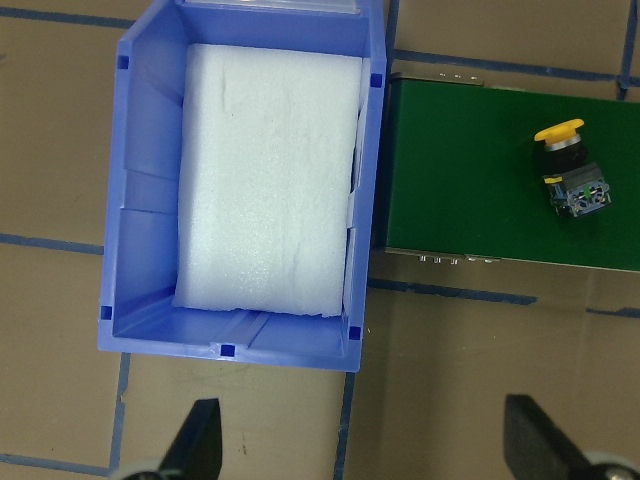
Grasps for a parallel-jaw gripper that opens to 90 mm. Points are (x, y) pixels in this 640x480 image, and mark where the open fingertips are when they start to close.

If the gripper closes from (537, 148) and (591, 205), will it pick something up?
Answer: No

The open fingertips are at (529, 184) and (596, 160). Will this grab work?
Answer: Yes

